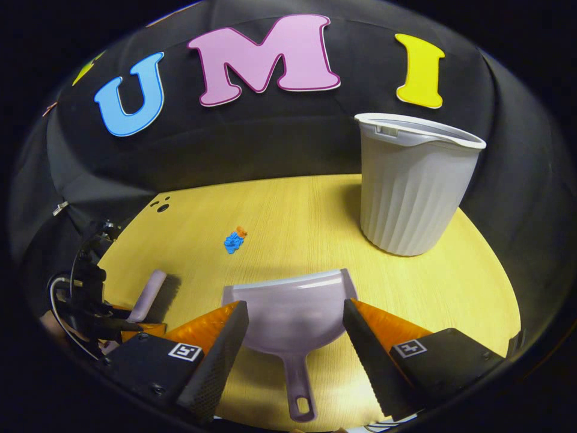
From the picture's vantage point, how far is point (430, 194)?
20.7 cm

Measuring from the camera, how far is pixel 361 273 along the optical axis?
0.286 meters

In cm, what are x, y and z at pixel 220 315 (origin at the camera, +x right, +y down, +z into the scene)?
(-4.9, 7.9, 11.3)

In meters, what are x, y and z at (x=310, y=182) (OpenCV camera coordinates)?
(0.064, -0.113, 0.552)

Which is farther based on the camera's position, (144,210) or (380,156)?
(144,210)

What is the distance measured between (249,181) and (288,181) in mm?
126

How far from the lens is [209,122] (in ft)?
1.416

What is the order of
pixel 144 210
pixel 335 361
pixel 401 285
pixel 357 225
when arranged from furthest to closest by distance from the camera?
pixel 144 210, pixel 357 225, pixel 401 285, pixel 335 361

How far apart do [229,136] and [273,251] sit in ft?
1.214

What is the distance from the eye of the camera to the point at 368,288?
0.262 meters

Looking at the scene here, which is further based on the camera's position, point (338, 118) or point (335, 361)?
point (338, 118)

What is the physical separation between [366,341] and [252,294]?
0.220m

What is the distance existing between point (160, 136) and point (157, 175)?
0.565 ft

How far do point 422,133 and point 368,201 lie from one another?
16.5 centimetres

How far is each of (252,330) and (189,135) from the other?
1.815 ft

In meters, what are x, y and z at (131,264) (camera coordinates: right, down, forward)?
(-0.390, 0.130, 0.343)

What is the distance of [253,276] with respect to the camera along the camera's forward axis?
0.309 meters

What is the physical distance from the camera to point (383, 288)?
0.255 metres

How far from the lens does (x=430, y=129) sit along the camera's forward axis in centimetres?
29.0

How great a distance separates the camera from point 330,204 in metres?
0.455

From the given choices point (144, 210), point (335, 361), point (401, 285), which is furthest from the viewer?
point (144, 210)

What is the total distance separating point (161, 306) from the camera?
260 mm

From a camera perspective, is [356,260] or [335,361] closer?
[335,361]
